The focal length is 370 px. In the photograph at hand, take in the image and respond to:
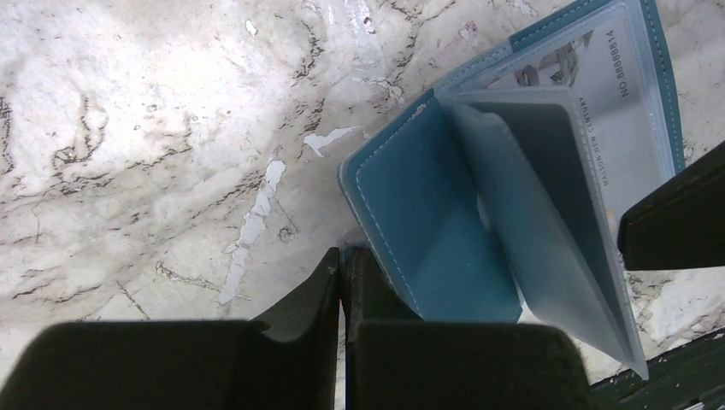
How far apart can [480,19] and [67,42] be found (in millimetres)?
139

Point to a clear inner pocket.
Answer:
(615, 94)

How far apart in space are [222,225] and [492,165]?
0.327ft

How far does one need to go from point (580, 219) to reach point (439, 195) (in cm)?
4.1

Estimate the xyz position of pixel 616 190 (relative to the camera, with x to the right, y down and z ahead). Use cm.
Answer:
(10.1, -0.8, 14.8)

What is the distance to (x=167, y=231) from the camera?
0.456ft

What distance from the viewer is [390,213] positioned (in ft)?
0.33

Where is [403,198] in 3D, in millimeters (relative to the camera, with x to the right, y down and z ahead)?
(11, -3, 106)

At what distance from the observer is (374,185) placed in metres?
0.10

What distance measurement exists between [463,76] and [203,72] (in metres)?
0.09

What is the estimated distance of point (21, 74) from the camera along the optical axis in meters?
0.12

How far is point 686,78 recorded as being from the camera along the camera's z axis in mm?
156

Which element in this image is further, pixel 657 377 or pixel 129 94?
pixel 657 377

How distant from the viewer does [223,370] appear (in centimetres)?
3.1

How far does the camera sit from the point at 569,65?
0.13 meters

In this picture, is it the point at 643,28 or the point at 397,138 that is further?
the point at 643,28

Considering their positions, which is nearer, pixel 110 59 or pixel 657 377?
pixel 110 59

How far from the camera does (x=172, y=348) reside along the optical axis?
0.03 metres
